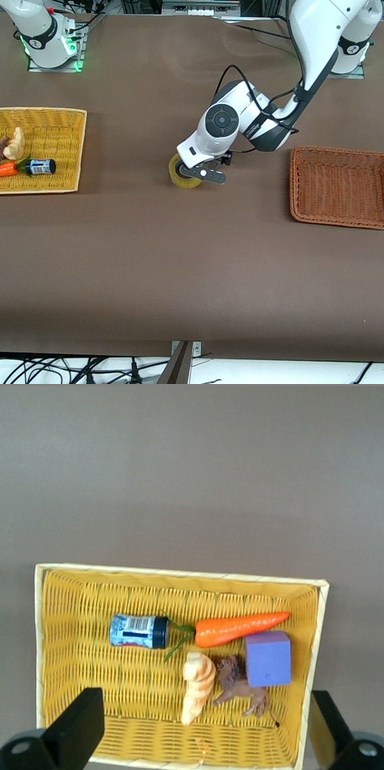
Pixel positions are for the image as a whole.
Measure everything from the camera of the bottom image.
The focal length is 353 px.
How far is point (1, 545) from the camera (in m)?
0.511
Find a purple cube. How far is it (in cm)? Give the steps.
Position in the image: (268, 660)
Endpoints: (267, 631), (269, 686)
Size in the image = sqrt((269 - 267)^2 + (686 - 631)^2) = 55 px
Real size: about 7.7 cm
Distance from the camera = focal length * real size / size in the image = 353 * 7.7 / 55 = 49.4 cm
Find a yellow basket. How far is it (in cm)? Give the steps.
Position in the image: (44, 650)
Endpoints: (37, 662), (311, 679)
Size in the image = sqrt((311 - 37)^2 + (679 - 662)^2) = 275 px
Real size: about 38.0 cm
Distance from the camera = focal length * real size / size in the image = 353 * 38.0 / 275 = 48.8 cm
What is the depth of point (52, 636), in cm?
49.4
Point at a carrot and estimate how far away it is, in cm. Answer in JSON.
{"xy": [236, 628], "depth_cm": 51.0}
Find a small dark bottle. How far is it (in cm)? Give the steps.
Position in the image: (139, 631)
Endpoints: (110, 629), (167, 633)
Size in the image = sqrt((167 - 110)^2 + (633 - 629)^2) = 57 px
Real size: about 7.9 cm
Distance from the camera = focal length * real size / size in the image = 353 * 7.9 / 57 = 48.9 cm
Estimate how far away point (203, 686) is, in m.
0.505
